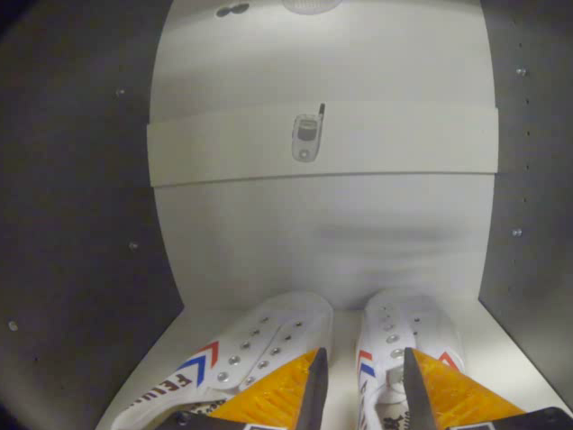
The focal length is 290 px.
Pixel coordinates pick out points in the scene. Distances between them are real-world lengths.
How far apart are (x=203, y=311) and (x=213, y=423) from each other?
268 millimetres

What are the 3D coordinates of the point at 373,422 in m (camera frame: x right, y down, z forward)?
(0.034, 0.119, 0.109)

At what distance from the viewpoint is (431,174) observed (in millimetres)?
245

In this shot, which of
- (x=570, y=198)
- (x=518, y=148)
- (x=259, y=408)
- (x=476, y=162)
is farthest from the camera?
(x=476, y=162)

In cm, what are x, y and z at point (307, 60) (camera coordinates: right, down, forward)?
(0.9, -16.4, 24.2)

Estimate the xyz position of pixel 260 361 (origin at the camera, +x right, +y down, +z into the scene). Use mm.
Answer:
(-24, 112, 179)

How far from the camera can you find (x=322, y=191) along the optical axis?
26.8 cm

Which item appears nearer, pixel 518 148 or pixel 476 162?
pixel 518 148

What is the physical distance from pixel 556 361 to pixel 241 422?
209mm

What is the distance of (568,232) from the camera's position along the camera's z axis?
4.90 inches

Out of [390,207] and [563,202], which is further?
[390,207]

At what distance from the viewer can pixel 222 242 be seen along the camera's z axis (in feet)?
0.98

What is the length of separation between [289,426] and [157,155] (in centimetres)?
29.1

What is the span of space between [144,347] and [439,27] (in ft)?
1.49

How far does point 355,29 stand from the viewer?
0.742 feet

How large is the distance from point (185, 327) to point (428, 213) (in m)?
0.29

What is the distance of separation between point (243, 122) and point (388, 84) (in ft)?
0.45

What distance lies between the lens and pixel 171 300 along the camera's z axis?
0.31 meters

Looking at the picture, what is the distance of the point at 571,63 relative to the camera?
0.10m

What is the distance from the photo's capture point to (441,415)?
0.217 ft

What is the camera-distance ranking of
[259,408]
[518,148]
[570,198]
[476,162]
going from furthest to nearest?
[476,162], [518,148], [570,198], [259,408]

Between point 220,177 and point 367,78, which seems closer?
point 367,78

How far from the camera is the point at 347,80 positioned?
240 mm
